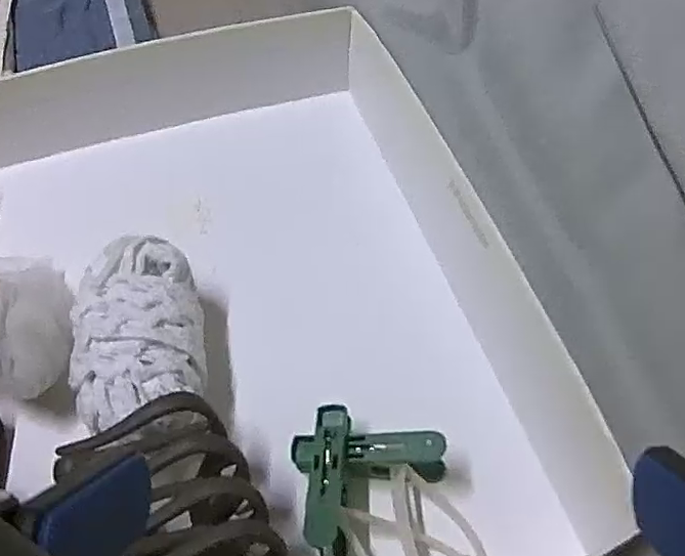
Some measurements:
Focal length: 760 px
**Depth-wise, which is further back, the spot at pixel [252, 157] or the spot at pixel [379, 386]?**
the spot at pixel [252, 157]

**Report the depth value at the spot at pixel [452, 157]. Spell it out.**
twenty-nine centimetres

**The spot at pixel [373, 122] is how far from the camera? Spell it out.**
thirty-six centimetres

**Give me the depth of the spot at pixel [135, 405]. Spell it out.**
twenty-three centimetres

**what is distance of the spot at pixel [377, 126] to the camera
Spell it out.**
thirty-six centimetres

**So how far away from us is the spot at pixel [82, 155] in this picture? Spell it out.**
thirty-five centimetres

**In the actual world, the spot at pixel [82, 155] is how far from the spot at pixel [252, 157]? Spell it out.**
eight centimetres

